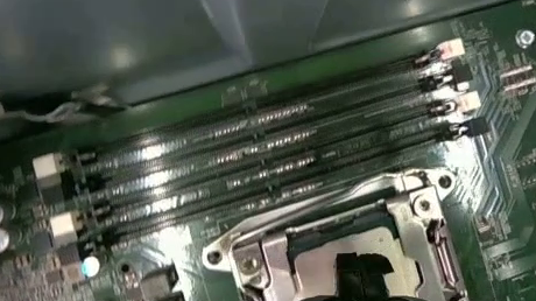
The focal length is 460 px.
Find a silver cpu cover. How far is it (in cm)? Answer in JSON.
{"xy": [280, 252], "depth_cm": 17.0}
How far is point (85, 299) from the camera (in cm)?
16.7
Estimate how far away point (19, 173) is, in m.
0.167
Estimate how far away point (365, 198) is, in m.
0.178
